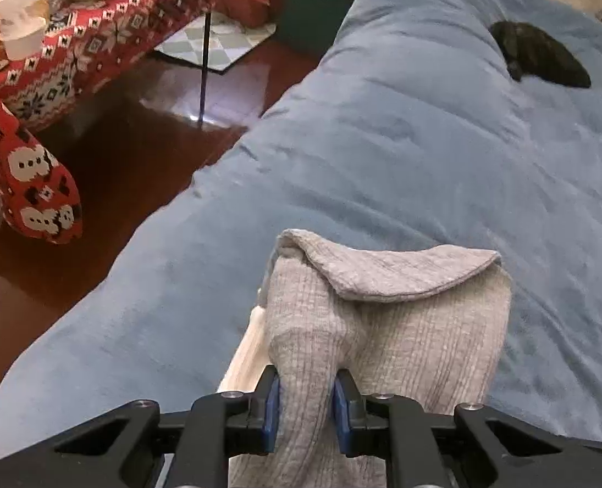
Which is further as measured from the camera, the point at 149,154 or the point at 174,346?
the point at 149,154

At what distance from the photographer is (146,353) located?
0.26 meters

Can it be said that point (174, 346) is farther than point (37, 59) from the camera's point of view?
No

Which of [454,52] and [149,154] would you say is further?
[149,154]

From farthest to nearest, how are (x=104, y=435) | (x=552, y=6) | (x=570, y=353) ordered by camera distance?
(x=552, y=6) > (x=570, y=353) > (x=104, y=435)

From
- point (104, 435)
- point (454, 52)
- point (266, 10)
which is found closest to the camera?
point (104, 435)

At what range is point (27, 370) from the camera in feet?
0.82

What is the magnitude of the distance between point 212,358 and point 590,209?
1.823ft

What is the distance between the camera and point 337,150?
449 mm

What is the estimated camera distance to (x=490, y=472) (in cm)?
6.3

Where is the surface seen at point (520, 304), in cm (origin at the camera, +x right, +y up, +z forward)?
(20.8, -5.4, 34.8)

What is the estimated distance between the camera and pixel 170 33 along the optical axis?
0.95 meters

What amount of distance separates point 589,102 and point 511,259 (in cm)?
73.1

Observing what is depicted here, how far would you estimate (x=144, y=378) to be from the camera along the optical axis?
24.6 cm

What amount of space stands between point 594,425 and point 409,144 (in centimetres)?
37.3

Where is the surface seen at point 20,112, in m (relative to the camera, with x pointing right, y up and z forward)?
(-0.516, 0.256, 0.603)

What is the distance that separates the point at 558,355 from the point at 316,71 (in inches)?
22.40

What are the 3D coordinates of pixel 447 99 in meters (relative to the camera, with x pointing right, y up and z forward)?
(0.222, 0.228, 0.580)

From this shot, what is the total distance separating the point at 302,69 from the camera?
5.534 feet

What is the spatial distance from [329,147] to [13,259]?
0.97 m

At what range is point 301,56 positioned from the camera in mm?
1742

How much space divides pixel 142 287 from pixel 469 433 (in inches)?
10.85

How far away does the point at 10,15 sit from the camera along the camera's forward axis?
1.685 ft
